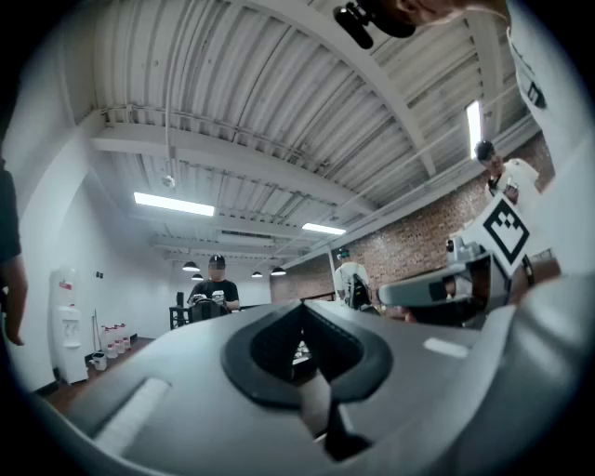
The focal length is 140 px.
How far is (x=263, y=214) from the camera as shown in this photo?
129.13 inches

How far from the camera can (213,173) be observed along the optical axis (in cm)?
192.9

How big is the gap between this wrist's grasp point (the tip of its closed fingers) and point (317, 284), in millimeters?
5228

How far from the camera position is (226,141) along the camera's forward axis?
4.799 ft

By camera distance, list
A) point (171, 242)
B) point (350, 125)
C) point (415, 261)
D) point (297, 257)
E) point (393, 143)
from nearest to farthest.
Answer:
1. point (350, 125)
2. point (393, 143)
3. point (415, 261)
4. point (171, 242)
5. point (297, 257)

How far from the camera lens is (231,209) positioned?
2895mm

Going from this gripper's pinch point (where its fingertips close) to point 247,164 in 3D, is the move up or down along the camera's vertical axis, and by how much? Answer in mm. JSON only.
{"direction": "up", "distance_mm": 891}

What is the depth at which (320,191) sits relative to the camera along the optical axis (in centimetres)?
222.8

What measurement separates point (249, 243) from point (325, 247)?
2.584 metres

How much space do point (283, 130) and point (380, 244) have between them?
3436mm

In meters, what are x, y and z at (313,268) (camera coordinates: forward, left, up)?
(5.255, -0.600, -1.346)

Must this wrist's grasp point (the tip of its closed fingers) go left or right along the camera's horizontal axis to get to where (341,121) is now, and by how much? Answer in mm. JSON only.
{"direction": "right", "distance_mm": 545}

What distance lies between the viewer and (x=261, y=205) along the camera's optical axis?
296.2 cm

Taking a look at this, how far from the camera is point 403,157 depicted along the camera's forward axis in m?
2.015

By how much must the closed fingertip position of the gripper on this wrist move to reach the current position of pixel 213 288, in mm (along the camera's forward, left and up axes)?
(1109, 852, -501)

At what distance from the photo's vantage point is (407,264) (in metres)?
2.765

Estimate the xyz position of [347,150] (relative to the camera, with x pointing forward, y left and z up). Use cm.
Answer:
(189.1, -74.9, 127.0)

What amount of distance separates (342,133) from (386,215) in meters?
2.591

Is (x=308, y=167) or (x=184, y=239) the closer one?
(x=308, y=167)

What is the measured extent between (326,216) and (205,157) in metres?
2.970

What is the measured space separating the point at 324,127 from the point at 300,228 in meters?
2.964

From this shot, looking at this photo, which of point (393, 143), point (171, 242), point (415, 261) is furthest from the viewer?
point (171, 242)

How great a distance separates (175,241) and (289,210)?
3.779m

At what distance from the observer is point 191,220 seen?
8.485ft

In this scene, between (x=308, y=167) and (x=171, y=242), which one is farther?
(x=171, y=242)

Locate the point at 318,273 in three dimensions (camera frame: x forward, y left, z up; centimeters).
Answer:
(500.1, -74.6, -149.6)
